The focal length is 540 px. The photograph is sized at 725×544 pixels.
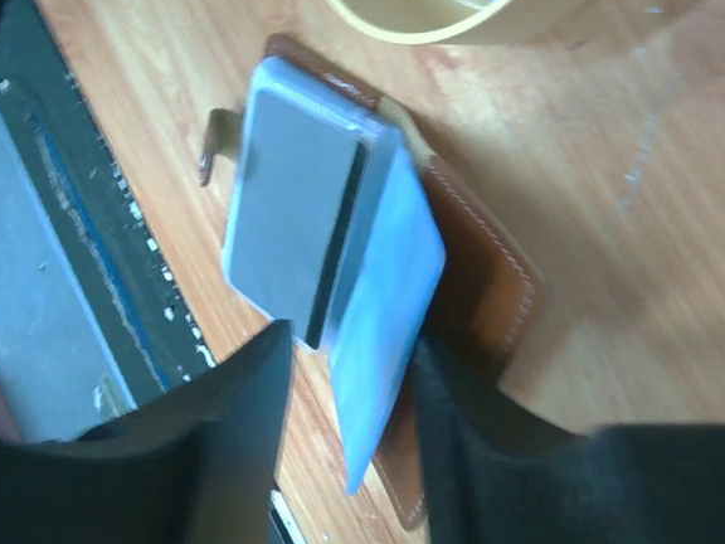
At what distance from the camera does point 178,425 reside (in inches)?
3.07

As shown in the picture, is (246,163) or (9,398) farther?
(9,398)

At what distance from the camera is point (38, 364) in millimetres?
515

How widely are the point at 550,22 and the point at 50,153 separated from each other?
13.96 inches

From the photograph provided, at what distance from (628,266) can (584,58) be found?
5.6 cm

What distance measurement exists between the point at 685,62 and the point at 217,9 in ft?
0.59

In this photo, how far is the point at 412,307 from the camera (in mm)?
135

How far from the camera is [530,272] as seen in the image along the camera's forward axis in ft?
0.40

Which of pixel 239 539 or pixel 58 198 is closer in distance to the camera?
pixel 239 539

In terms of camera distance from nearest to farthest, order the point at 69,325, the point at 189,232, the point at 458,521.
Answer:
the point at 458,521
the point at 189,232
the point at 69,325

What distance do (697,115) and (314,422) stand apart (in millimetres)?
198

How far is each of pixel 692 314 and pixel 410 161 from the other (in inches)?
3.33

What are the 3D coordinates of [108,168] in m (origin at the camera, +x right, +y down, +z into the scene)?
(-0.153, -0.063, 0.325)

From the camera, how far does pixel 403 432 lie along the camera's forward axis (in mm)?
163

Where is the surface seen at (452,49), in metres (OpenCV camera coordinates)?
(0.027, -0.067, 0.161)

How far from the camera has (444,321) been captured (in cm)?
14.2

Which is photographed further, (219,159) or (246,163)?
(219,159)

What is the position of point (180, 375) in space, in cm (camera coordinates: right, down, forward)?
(-11.2, 6.4, 33.6)

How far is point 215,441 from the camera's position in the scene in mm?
77

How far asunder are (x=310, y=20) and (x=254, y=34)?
0.03 meters

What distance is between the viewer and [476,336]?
0.432 ft

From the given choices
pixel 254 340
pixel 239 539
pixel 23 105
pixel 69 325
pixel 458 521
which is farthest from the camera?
pixel 69 325

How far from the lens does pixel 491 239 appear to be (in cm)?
12.8
